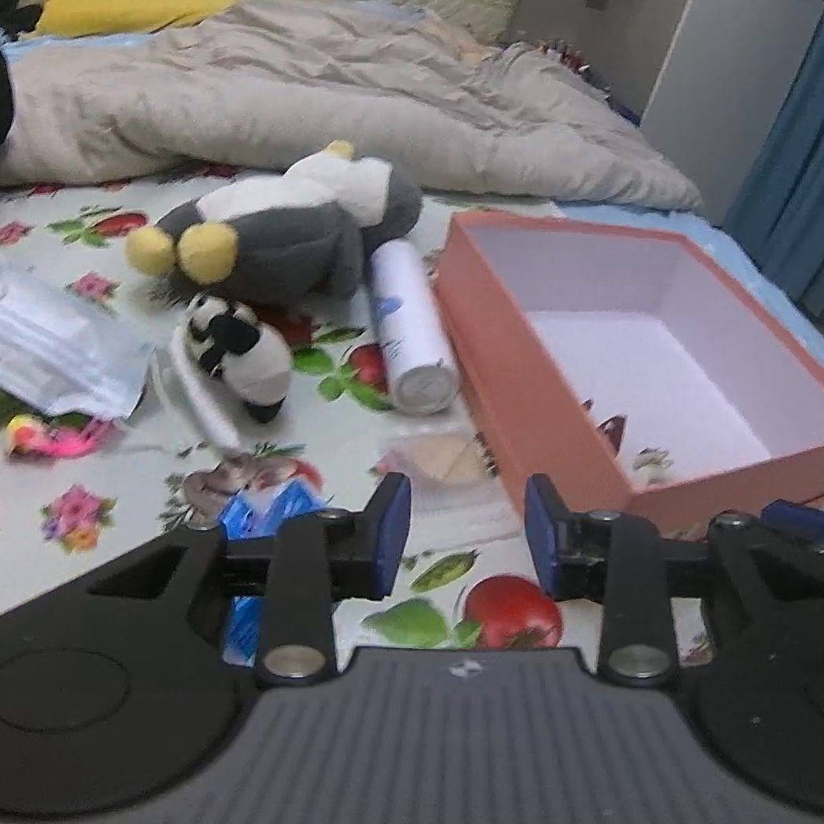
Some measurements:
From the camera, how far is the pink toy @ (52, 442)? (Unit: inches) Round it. 14
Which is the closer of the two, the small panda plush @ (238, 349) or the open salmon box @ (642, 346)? small panda plush
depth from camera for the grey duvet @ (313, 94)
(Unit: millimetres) 754
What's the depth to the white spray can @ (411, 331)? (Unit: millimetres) 500
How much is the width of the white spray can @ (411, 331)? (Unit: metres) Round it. 0.06
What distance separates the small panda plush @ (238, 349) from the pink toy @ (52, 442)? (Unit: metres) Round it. 0.17
